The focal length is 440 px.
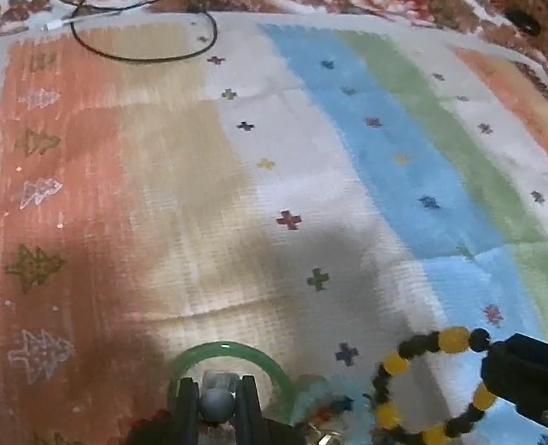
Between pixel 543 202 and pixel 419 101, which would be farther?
pixel 419 101

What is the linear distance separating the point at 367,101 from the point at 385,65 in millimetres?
121

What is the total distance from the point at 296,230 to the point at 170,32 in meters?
0.329

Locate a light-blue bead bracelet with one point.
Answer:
[350, 429]

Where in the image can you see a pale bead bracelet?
(217, 405)

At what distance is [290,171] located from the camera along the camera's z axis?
0.368 meters

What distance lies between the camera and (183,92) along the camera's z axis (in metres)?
0.415

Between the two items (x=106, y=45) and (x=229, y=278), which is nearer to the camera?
(x=229, y=278)

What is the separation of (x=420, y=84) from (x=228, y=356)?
45.4 cm

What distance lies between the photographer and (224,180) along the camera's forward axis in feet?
1.137

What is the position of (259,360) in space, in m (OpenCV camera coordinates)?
(-0.008, 0.084, 0.257)

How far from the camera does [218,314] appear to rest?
271mm

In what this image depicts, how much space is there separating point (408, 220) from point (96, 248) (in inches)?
9.84

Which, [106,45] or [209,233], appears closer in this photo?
[209,233]

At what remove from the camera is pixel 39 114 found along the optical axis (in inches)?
14.12

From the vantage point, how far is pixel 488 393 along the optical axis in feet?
0.503

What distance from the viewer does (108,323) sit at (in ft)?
0.820

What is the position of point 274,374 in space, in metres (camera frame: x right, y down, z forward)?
(0.001, 0.092, 0.253)

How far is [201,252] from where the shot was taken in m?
0.300

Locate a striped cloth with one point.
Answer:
(385, 161)
